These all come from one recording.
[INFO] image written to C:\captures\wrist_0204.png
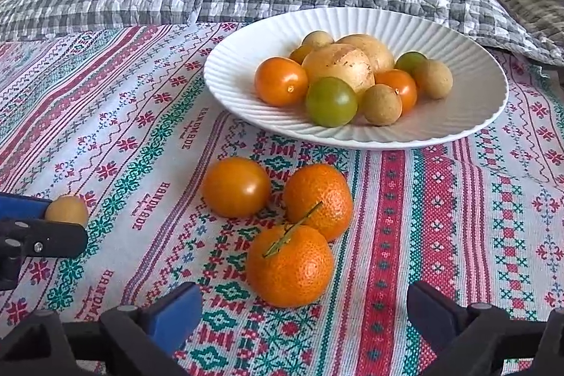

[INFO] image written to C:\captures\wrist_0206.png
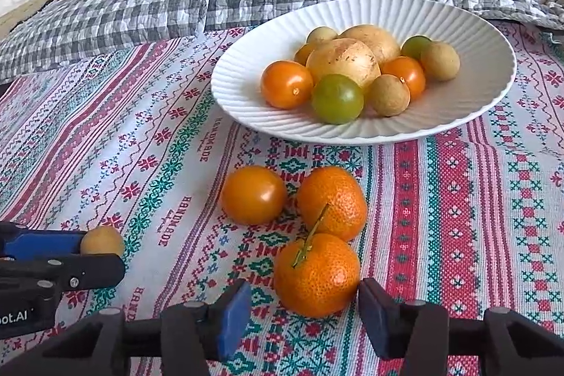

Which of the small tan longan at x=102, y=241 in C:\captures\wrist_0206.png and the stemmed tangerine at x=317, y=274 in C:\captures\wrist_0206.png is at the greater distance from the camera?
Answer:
The small tan longan
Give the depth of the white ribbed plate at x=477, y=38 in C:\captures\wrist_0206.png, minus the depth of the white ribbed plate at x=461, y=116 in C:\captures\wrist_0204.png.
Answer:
3.4 cm
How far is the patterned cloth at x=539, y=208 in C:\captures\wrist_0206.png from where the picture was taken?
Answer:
17.9 cm
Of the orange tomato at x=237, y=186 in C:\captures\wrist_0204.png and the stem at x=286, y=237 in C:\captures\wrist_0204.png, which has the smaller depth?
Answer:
The stem
